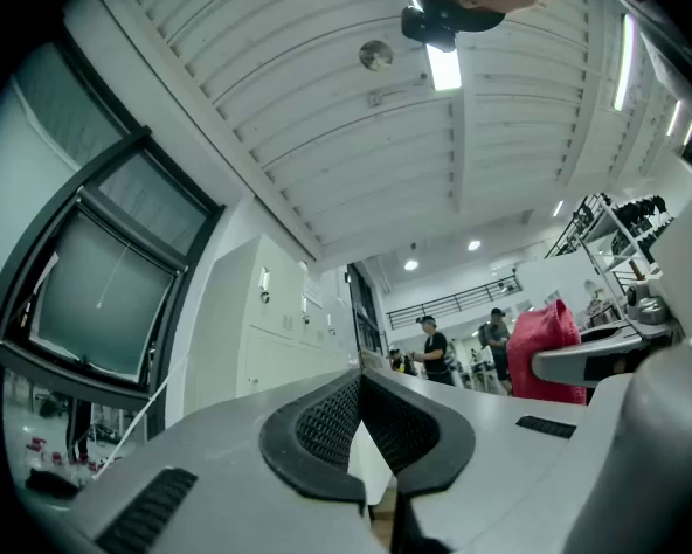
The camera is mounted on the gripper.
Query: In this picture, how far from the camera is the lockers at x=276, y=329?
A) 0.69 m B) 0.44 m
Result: A)
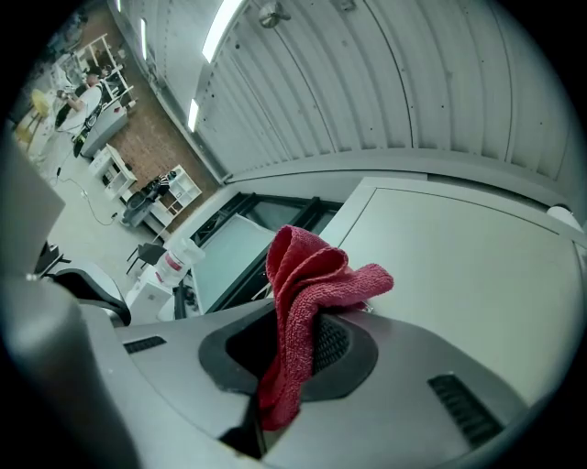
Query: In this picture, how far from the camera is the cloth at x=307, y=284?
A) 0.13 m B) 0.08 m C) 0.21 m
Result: B)
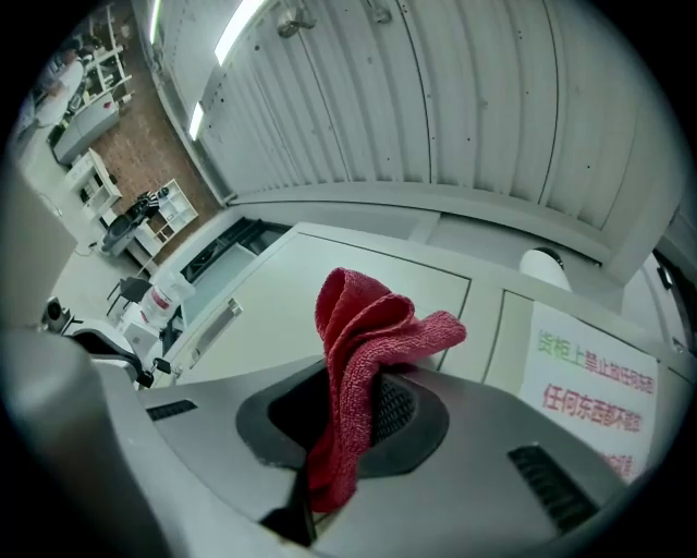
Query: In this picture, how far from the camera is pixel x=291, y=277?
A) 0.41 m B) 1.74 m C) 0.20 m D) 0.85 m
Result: C)
